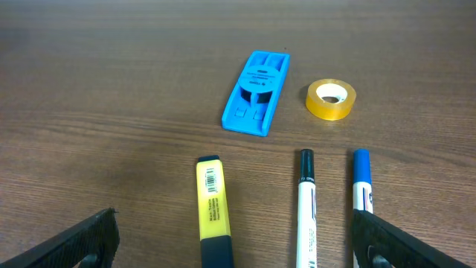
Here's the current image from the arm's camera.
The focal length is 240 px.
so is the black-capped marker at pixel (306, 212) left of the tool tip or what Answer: no
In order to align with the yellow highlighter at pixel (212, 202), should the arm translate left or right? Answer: left
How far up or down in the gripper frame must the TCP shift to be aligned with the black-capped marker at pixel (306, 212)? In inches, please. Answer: 2.9 inches down
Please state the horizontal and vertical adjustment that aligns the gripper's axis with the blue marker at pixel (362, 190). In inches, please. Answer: 4.4 inches to the right, then 2.4 inches down
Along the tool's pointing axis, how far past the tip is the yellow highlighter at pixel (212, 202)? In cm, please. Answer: around 9.5 centimeters
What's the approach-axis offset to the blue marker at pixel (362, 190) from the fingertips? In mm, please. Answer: around 100 millimeters
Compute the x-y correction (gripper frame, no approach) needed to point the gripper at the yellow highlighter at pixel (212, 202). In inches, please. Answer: 0.8 inches to the left, then 2.8 inches down
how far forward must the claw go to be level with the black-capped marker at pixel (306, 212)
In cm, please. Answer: around 8.5 centimeters
